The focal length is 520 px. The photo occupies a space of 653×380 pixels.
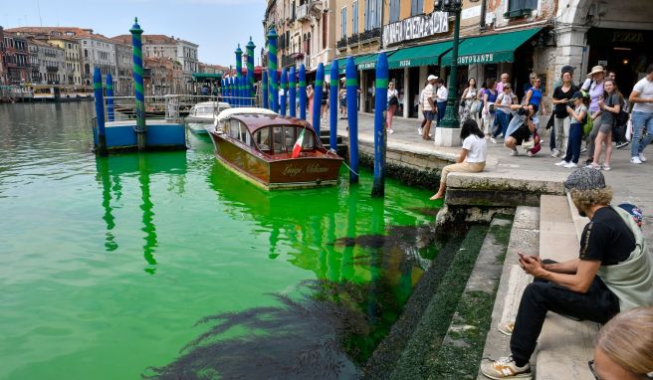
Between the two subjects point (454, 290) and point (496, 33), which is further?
point (496, 33)

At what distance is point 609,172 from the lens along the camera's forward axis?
773cm

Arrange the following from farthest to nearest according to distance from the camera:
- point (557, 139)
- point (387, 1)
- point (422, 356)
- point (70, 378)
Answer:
point (387, 1) > point (557, 139) > point (70, 378) > point (422, 356)

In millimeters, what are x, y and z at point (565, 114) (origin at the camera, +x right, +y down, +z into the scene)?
(4094, -1285, 8930)

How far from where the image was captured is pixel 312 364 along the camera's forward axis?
426 cm

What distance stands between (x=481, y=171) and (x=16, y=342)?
19.4 feet

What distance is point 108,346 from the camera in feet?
15.5

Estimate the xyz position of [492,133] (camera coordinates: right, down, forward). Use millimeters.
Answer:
(3937, -1336, 12406)

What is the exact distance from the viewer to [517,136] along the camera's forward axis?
9.72 metres

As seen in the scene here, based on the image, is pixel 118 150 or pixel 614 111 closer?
pixel 614 111

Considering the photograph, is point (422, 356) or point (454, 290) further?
point (454, 290)

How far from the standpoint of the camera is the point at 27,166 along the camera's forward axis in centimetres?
1434

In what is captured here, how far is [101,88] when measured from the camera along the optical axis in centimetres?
1538

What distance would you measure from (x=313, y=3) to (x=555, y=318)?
105ft

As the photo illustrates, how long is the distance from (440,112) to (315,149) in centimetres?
360

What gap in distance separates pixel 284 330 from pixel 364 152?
29.9 feet

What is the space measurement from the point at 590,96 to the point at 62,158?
14.4 meters

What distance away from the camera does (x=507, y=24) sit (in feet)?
47.6

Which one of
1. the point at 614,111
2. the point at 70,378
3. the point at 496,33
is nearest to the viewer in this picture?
the point at 70,378

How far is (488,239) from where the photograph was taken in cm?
564

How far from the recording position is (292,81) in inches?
658

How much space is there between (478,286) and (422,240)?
3.27m

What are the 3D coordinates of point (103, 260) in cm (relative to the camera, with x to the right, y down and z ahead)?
(-297, 93, 694)
